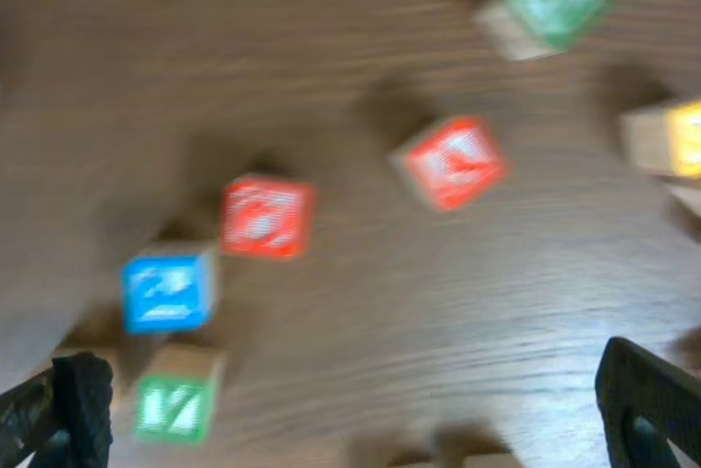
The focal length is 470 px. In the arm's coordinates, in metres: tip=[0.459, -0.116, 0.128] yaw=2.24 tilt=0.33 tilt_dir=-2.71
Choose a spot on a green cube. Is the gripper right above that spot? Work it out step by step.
Green cube: at (537, 17)
Going straight down, the gripper lands at: (314, 244)
Error right in the image ≈ 0.090 m
Error up in the image ≈ 0.101 m
Image right, in the arm's axes = (cos(yaw), sin(yaw)) = (cos(2.24), sin(2.24)) = (-0.620, 0.784)
Image up, in the arm's axes = (-sin(yaw), cos(yaw)) = (-0.784, -0.620)
Move = error right × image right + error up × image up = 0.090 × (-0.620, 0.784) + 0.101 × (-0.784, -0.620) = (-0.135, 0.008) m
New position = tip + move = (0.459, -0.116) + (-0.135, 0.008) = (0.324, -0.108) m
Distance to move = √((-0.135)² + 0.008²) = 0.135 m
Lined up (within 0.02 m)? 0.135 ≥ 0.02, so no
